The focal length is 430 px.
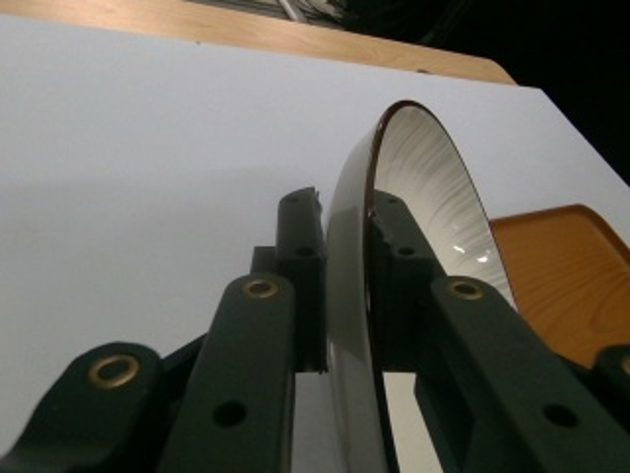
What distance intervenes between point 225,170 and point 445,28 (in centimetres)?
164.8

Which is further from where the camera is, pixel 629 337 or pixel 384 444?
pixel 629 337

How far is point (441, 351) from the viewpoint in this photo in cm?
7.2

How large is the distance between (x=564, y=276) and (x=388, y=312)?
1.266 ft

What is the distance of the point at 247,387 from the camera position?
5.5 cm

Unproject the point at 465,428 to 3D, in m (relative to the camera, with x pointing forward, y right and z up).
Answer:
(0.064, 0.023, -0.029)

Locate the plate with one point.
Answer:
[414,198]

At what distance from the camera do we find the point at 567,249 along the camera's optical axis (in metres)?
0.434

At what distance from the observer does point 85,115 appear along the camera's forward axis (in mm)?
268

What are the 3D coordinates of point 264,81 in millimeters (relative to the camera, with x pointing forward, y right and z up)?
(376, -44, 136)

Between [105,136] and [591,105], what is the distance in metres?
1.386

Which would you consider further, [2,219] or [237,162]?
[237,162]

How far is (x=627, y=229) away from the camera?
1.763ft

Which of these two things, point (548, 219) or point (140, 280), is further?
point (548, 219)

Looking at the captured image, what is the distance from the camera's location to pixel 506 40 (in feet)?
4.758

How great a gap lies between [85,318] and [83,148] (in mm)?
110

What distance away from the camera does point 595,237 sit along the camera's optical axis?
477 millimetres

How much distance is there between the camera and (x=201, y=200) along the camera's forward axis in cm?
27.0
